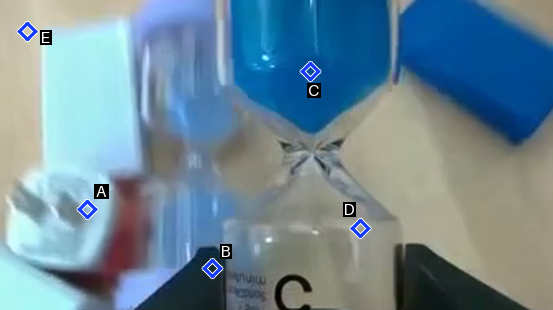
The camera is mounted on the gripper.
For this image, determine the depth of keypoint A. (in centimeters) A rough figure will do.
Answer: I'd estimate 15 cm.
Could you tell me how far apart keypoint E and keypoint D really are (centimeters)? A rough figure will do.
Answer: The distance is about 18 cm.
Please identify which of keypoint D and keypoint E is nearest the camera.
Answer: Keypoint D sits closer.
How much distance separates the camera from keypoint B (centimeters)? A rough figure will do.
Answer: About 9 cm.
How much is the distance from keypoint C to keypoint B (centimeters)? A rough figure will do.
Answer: That's roughly 4 cm.
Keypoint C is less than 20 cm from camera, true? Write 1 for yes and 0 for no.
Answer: 1
